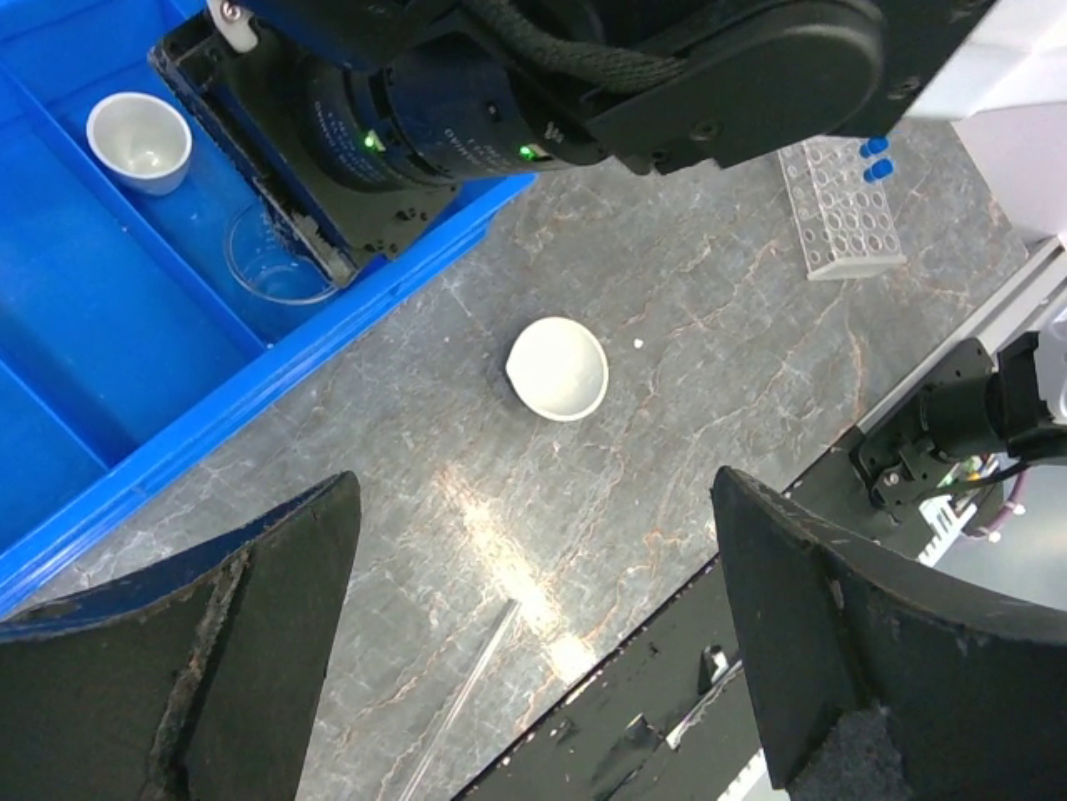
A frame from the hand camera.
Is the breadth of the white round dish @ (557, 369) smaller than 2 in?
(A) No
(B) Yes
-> (A) No
